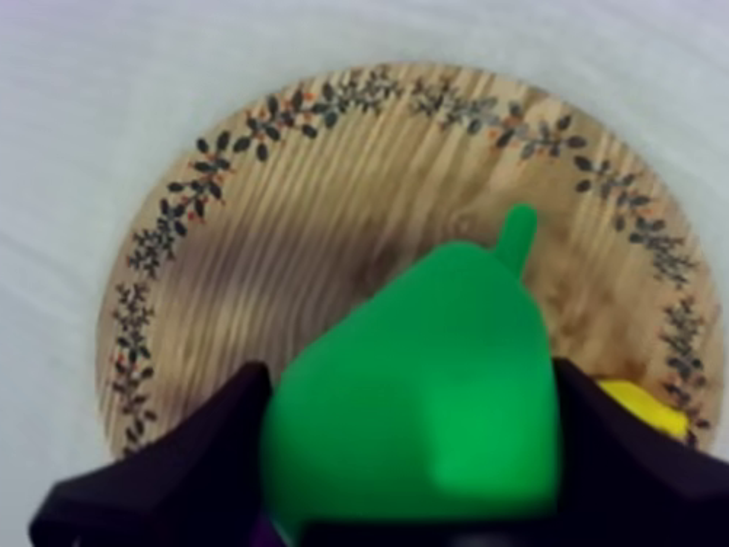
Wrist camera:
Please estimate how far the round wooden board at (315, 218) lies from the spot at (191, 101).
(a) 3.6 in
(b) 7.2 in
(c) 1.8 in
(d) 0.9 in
(a)
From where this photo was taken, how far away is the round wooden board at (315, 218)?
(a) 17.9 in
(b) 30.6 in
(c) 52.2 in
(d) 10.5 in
(d)
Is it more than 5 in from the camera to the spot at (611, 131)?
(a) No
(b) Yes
(b)
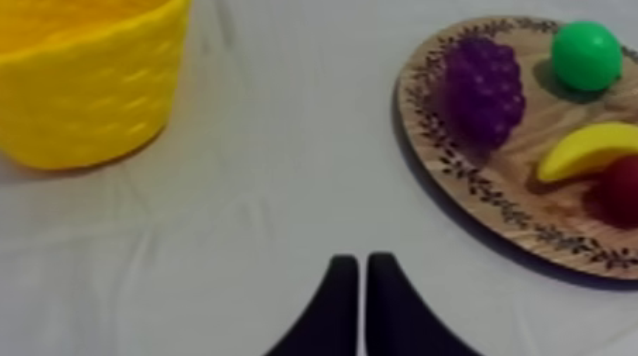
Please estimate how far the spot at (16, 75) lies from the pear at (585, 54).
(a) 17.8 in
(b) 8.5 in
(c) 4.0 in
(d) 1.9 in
(a)
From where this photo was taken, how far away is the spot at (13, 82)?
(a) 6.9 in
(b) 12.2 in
(b)
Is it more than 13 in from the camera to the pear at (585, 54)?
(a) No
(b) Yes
(b)
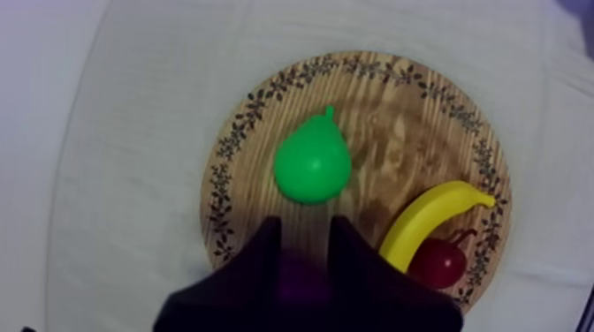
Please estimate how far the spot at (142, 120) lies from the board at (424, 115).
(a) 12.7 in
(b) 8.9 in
(a)
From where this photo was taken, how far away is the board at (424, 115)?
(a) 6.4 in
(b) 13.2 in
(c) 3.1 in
(b)
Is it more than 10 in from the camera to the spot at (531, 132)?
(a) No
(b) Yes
(b)
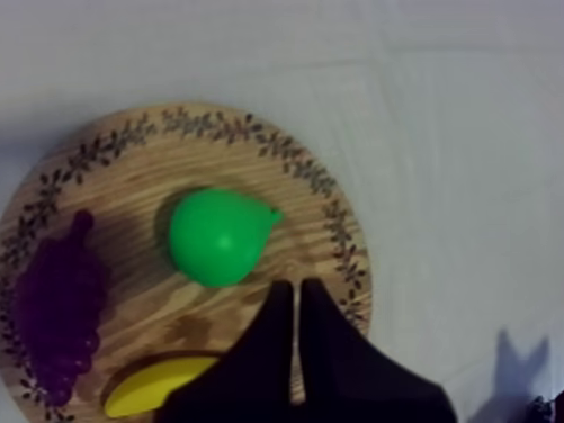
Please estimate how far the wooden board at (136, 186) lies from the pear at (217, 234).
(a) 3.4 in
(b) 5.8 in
(a)
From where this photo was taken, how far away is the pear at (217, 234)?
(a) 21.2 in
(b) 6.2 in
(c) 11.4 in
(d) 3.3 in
(c)
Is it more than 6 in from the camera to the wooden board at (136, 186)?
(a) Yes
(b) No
(a)
